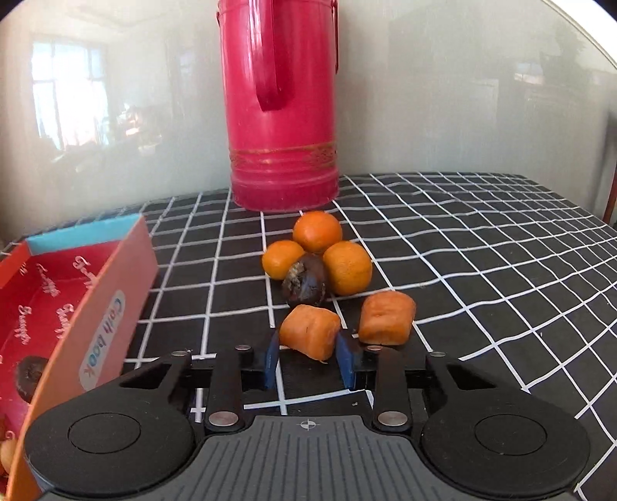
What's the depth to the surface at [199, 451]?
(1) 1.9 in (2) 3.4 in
(1) 1.9 in
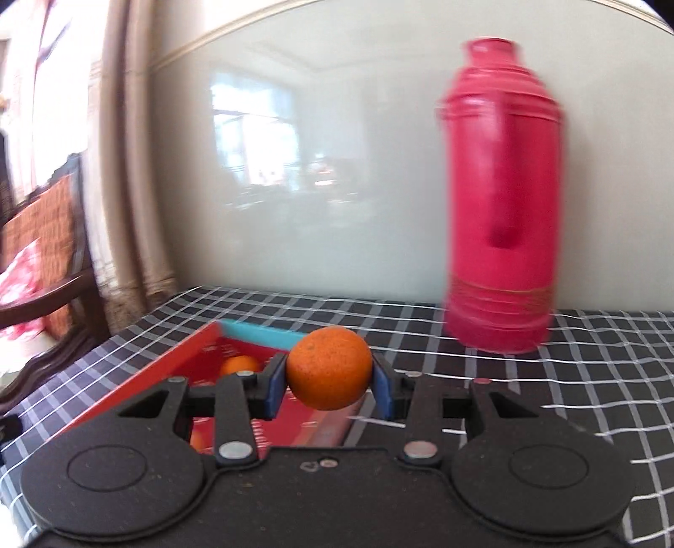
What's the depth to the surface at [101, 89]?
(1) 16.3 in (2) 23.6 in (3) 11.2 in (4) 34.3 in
(1) 16.3 in
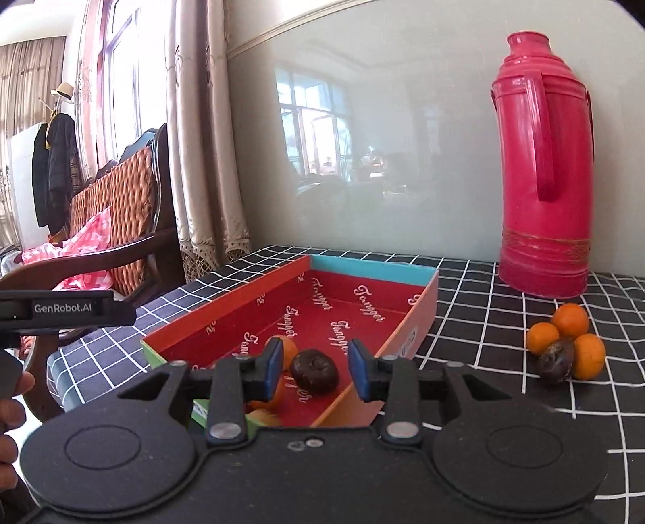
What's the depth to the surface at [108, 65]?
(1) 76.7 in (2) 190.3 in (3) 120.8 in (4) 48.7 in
(4) 48.7 in
